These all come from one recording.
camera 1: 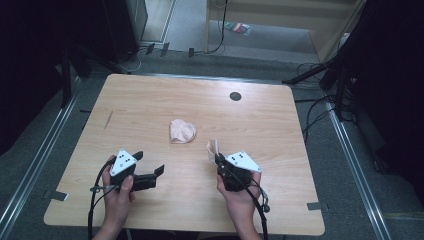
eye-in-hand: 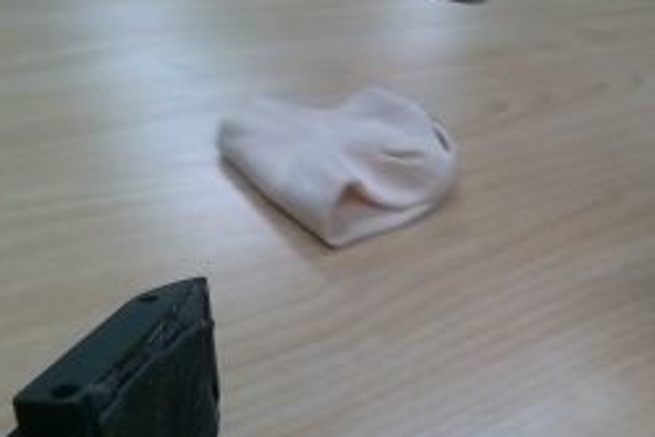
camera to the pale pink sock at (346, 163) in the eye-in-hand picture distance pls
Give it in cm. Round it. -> 24
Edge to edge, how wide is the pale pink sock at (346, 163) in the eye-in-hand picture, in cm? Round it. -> 9
